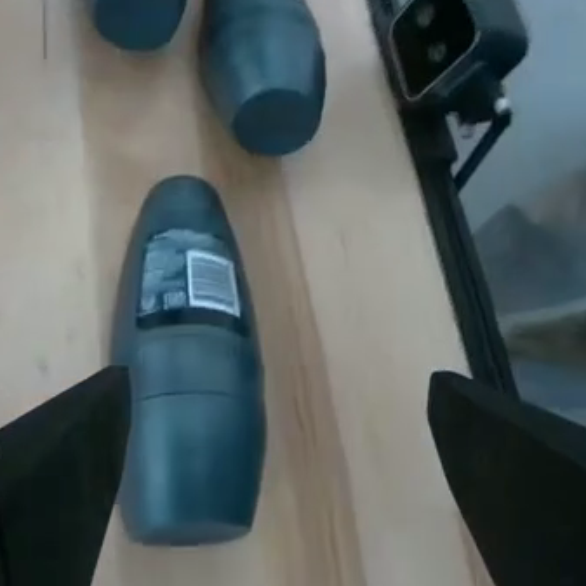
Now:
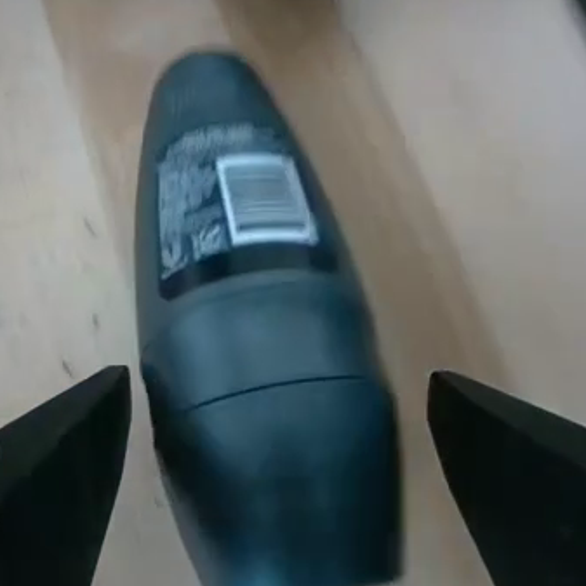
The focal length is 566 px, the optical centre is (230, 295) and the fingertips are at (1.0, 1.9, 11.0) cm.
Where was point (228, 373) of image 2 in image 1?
[168, 381]
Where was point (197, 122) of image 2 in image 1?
[177, 223]
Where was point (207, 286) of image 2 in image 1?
[168, 326]
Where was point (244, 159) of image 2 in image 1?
[204, 254]
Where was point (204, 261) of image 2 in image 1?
[170, 311]
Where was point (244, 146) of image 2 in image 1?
[205, 247]
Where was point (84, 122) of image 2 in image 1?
[92, 196]
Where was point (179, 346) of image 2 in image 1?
[142, 360]
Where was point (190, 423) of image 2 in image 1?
[139, 408]
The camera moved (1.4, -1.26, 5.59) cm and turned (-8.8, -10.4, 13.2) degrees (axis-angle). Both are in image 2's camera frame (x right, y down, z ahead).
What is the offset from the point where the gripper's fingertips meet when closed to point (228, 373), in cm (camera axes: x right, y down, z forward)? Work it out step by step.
Match in image 1: (168, 381)
Lens distortion: small
Corrected for the turn = (168, 381) rotated by (8.8, 10.4, -13.2) degrees = (282, 294)
Disparity in y = 294 - 373 = -79 px
Pixels from centre = 294 - 295 = -1 px
Depth = (focal length × move down - pixels from centre × move ahead) / disparity = (566 × (-1.26) - (-1) × 5.59) / (-79) = (-713.16 - (-5.59)) / (-79) = -707.57 / (-79) = 9.0 cm
Right of the camera = (x - centre x) × depth / focal length = (228 - 230) × 9.0 / 566 = 0.0 cm
Down from the camera = (y - centre y) × depth / focal length = (373 - 295) × 9.0 / 566 = 1.2 cm
From the fingertips = (right, down, depth) - fingertips = (0.0, 1.2, 9.0) - (1.0, 1.9, 11.0) = (-1.0, -0.7, -2.0) cm
Would closing now pinch that exact spot? maybe
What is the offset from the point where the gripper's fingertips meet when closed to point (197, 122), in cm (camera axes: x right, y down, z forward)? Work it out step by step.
Match in image 1: (177, 223)
Lens distortion: small
Corrected for the turn = (177, 223) rotated by (8.8, 10.4, -13.2) degrees = (254, 136)
Disparity in x = 254 - 197 = 57 px
Pixels from centre = 254 - 230 = 24 px
Depth = (focal length × move right - pixels from centre × move ahead) / disparity = (566 × 1.4 - 24 × 5.59) / 57 = (792.4 - 134.16) / 57 = 658.24 / 57 = 11.5 cm
Right of the camera = (x - centre x) × depth / focal length = (197 - 230) × 11.5 / 566 = -0.7 cm
Down from the camera = (y - centre y) × depth / focal length = (122 - 295) × 11.5 / 566 = -3.5 cm
From the fingertips = (right, down, depth) - fingertips = (-0.7, -3.5, 11.5) - (1.0, 1.9, 11.0) = (-1.7, -5.4, 0.5) cm
Would closing now pinch that exact spot? no
